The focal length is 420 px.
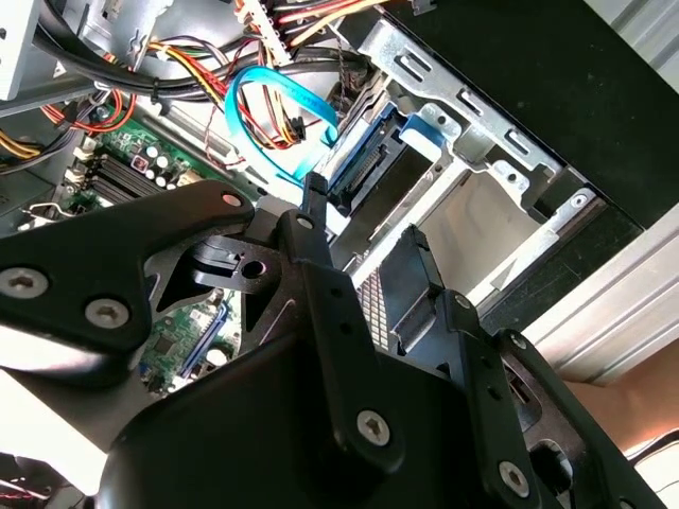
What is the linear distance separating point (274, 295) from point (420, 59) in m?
0.089

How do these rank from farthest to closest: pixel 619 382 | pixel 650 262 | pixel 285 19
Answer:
pixel 619 382, pixel 650 262, pixel 285 19

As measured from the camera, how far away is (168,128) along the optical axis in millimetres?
309

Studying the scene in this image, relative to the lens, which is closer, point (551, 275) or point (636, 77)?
point (636, 77)

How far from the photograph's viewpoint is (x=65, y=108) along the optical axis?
262 mm

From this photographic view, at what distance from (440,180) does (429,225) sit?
0.531ft

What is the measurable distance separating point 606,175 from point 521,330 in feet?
0.226

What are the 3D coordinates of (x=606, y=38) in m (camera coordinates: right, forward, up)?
(0.079, 0.123, 0.063)

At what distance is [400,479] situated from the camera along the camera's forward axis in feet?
0.213

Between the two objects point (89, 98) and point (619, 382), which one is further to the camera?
point (619, 382)

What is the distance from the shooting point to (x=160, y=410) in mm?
59

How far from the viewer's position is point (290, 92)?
0.626ft

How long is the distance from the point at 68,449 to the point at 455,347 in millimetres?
78

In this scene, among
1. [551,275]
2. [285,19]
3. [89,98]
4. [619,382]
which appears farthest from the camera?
[619,382]

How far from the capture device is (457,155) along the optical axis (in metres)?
0.161

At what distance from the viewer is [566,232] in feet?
0.516

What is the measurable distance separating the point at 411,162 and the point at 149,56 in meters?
0.216

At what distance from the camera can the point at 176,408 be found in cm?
6.0

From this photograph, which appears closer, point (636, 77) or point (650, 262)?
point (636, 77)

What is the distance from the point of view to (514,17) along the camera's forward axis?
12.2 cm

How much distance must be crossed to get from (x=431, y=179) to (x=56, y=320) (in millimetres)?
139

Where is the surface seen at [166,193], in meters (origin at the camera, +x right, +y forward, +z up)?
(-0.040, 0.096, 0.014)

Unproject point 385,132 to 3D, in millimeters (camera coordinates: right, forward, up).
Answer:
(18, 162, 46)
